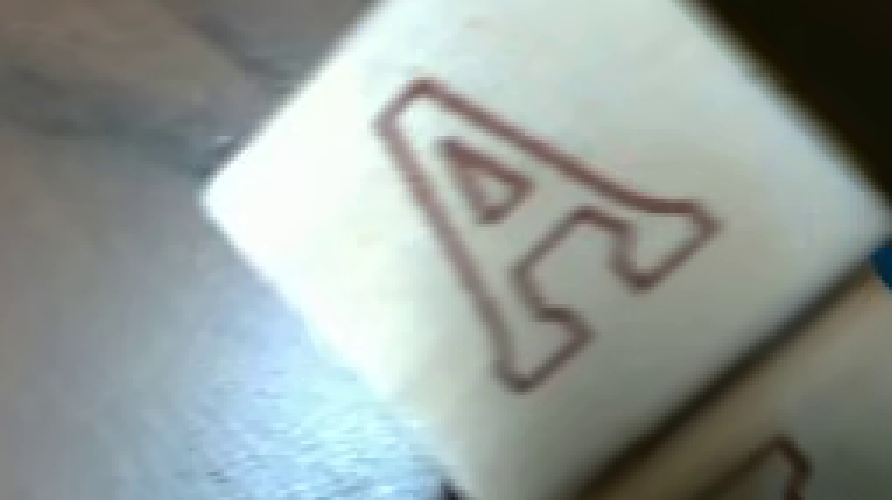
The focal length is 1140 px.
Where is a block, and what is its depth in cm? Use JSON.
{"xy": [540, 204], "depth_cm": 6.7}
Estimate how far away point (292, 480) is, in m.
0.108
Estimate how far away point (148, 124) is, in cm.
10.7
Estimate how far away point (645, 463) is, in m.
0.070
